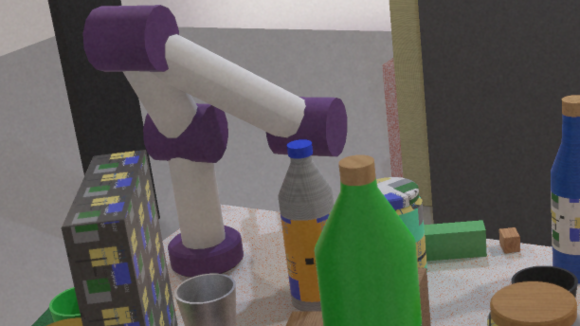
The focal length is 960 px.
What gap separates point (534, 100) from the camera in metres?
2.894

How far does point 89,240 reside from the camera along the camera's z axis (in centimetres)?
81.7

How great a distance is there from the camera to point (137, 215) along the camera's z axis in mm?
879

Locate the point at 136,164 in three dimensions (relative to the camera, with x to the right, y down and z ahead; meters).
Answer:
(-0.149, 0.001, 0.934)

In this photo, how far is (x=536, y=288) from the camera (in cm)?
90.8

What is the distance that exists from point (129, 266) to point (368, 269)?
206 mm

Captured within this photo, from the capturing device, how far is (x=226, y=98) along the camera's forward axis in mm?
1204

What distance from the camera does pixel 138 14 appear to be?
112.8 cm

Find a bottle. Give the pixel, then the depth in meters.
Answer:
(370,290), 0.795 meters

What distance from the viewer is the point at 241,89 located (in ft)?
3.959

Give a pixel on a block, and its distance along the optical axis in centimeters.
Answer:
(509, 240), 127.2 centimeters

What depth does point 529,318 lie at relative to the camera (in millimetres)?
859

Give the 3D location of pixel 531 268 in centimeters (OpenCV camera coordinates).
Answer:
(26.9, 11.8, 106.4)
